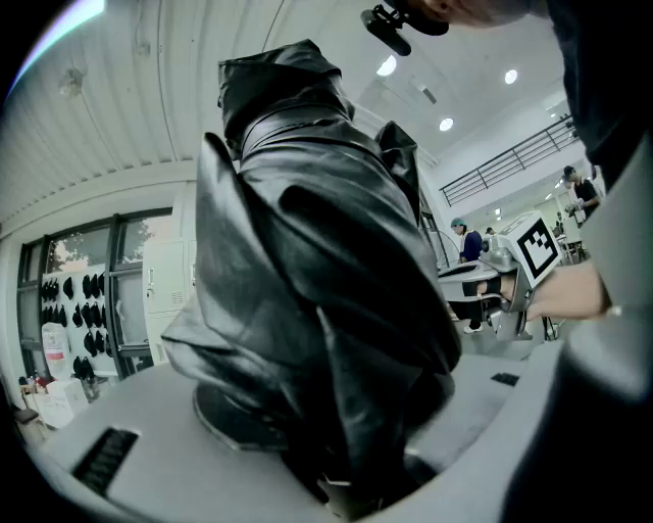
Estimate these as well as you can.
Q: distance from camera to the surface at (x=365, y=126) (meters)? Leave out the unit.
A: 3.072
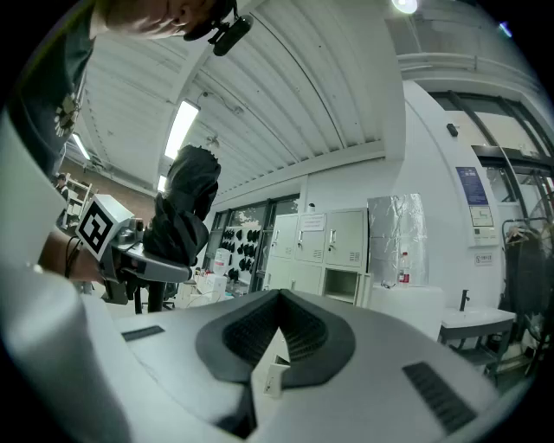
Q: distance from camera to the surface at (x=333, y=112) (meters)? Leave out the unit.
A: 1.153
